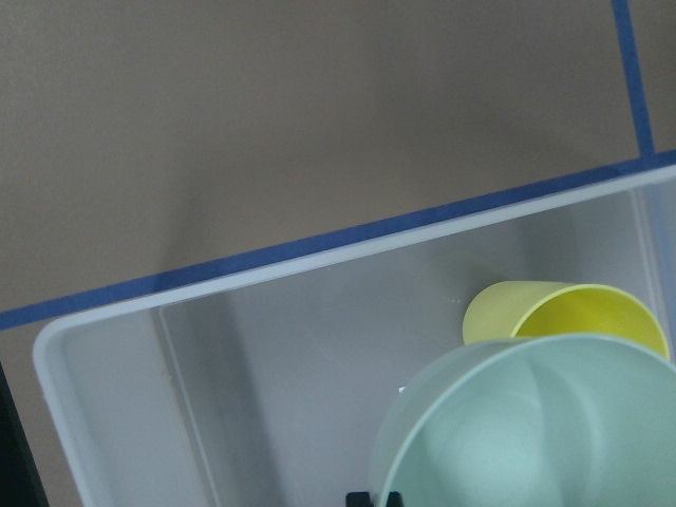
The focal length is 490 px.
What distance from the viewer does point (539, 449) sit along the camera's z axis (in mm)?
204

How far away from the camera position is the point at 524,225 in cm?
28.9

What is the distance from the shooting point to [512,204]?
11.30 inches

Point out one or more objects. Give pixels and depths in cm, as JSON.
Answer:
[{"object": "pale mint-green round bowl", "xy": [527, 433], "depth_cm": 20.4}, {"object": "small bright yellow plastic cup", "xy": [559, 312], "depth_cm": 27.4}, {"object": "box", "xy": [94, 348], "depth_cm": 27.3}]

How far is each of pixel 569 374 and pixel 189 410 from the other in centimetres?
20.1

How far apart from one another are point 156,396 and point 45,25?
208 millimetres

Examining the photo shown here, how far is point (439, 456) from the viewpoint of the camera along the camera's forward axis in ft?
0.664

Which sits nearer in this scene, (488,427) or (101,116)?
(488,427)

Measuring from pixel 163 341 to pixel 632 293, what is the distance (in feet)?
0.917

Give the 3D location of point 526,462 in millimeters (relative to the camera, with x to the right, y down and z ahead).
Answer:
(78, 85, 204)

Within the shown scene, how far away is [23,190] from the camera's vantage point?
26.3cm

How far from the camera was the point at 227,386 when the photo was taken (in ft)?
0.925

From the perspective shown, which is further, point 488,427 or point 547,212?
point 547,212

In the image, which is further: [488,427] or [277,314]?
[277,314]

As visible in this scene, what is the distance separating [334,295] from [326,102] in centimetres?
10.8

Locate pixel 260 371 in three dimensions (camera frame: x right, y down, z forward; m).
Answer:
(-0.045, 0.066, 0.283)

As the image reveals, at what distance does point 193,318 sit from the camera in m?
0.277

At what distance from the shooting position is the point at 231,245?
275 mm
